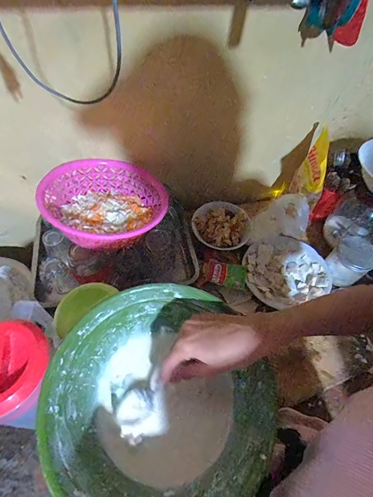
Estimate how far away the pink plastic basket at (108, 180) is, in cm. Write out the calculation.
Edges: (35, 202), (168, 202)
True size ≈ 29.9 cm
Size in pixels = 168 − 35 = 133 px
Focal length ≈ 290 px
Depth = focal length × true size / size in pixels = 290 × 29.9 / 133 = 65.2 cm
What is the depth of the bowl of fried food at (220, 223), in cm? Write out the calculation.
Edges: (190, 226), (250, 226)
True size ≈ 15.6 cm
Size in pixels = 250 − 190 = 60 px
Depth = focal length × true size / size in pixels = 290 × 15.6 / 60 = 75.4 cm
